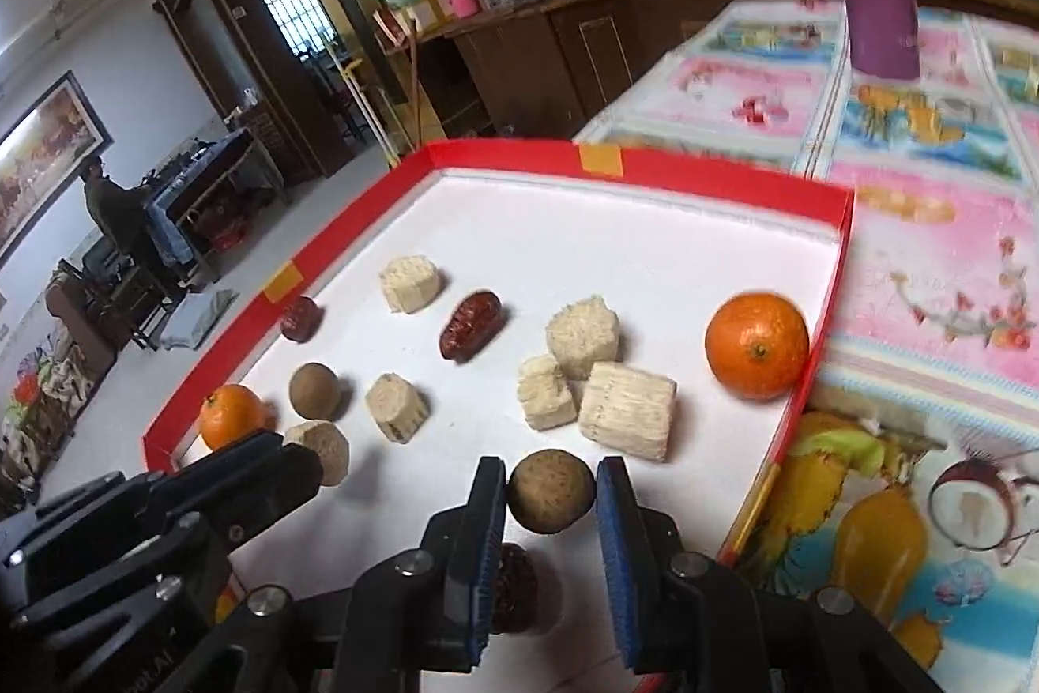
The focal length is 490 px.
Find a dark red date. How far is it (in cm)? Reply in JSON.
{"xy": [476, 320], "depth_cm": 18.1}
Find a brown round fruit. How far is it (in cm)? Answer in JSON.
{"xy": [551, 491], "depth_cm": 10.9}
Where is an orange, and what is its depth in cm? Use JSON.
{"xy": [757, 334], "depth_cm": 12.3}
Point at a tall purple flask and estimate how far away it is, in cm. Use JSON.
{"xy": [889, 53], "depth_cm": 24.2}
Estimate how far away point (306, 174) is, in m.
3.232
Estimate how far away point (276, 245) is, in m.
2.610
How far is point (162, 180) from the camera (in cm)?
261.6
